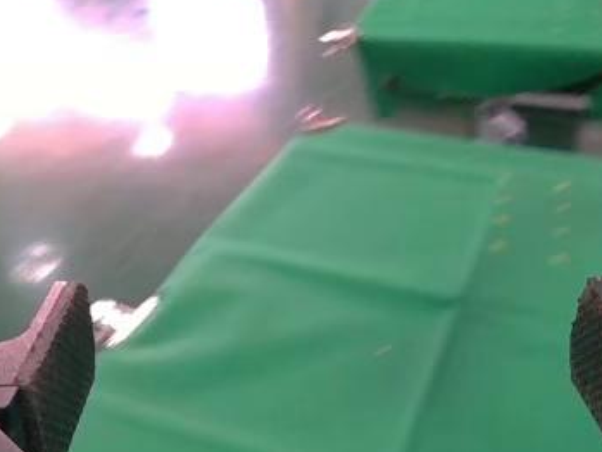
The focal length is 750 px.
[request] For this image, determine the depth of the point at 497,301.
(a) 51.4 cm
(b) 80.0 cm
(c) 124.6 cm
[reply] b
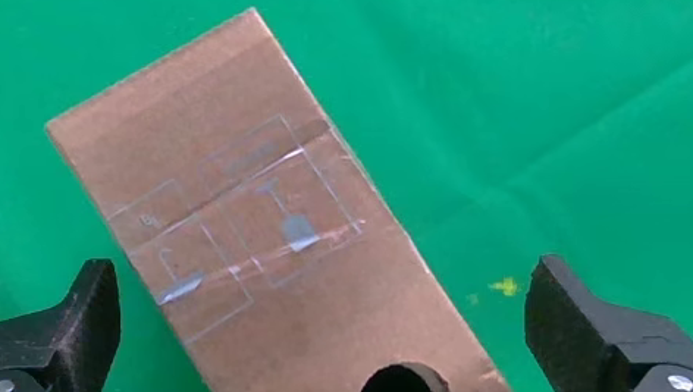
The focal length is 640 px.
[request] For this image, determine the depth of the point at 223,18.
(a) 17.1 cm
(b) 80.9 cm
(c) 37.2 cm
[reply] c
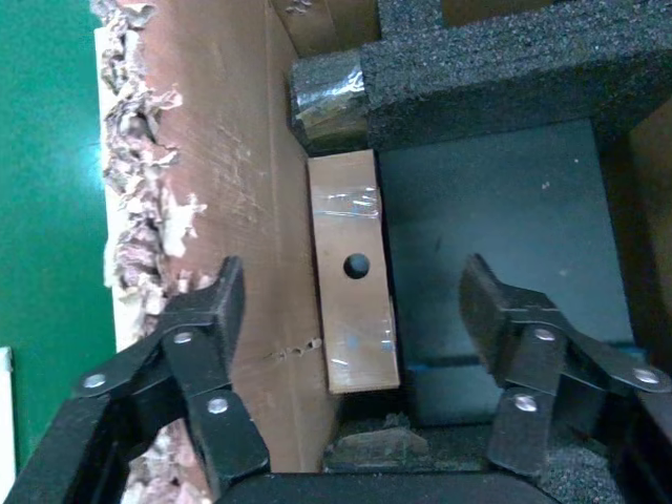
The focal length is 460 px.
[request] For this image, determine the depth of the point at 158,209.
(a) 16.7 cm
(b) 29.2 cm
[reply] a
